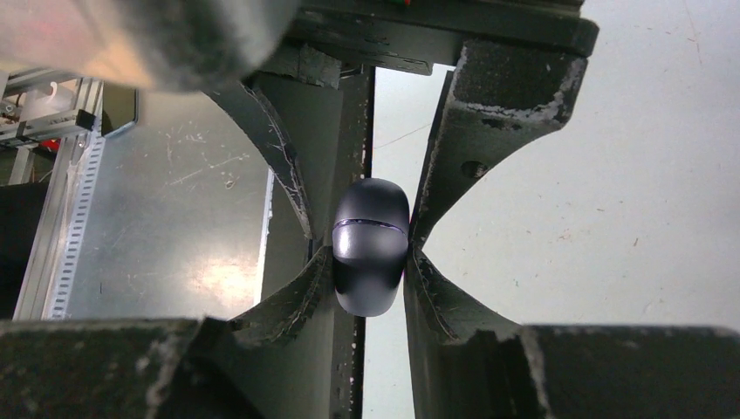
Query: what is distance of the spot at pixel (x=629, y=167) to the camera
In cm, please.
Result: roughly 32.8 centimeters
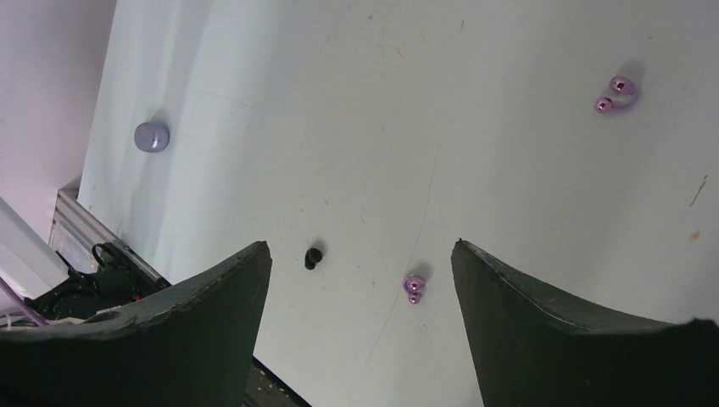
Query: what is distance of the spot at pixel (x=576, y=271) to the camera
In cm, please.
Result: roughly 31.2 centimeters
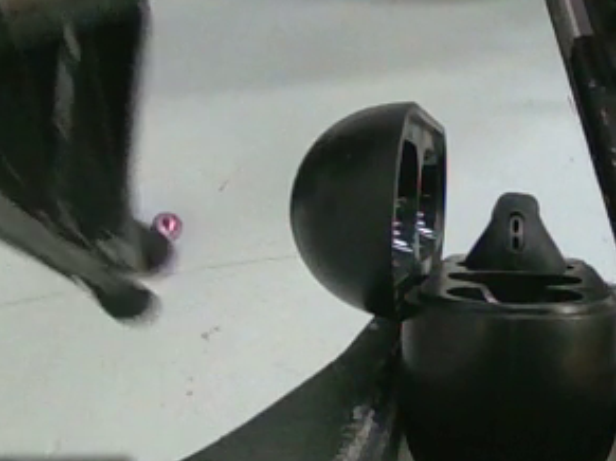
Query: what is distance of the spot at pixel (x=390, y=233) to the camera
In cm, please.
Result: roughly 9.8 centimeters
